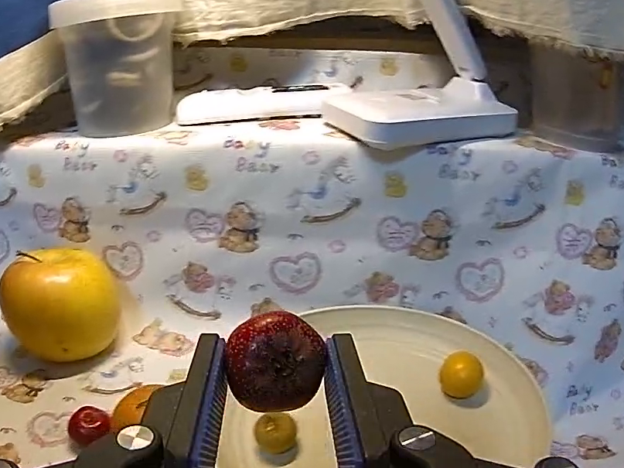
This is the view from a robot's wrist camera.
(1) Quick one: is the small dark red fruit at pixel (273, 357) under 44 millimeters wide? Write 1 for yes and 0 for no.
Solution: 1
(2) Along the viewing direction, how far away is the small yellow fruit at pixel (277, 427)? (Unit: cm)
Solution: 23.7
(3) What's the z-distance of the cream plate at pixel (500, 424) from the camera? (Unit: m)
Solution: 0.239
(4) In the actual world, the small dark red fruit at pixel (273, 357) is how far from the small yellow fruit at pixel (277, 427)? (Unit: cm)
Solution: 14.7
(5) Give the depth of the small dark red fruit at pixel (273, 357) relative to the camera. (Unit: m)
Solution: 0.111
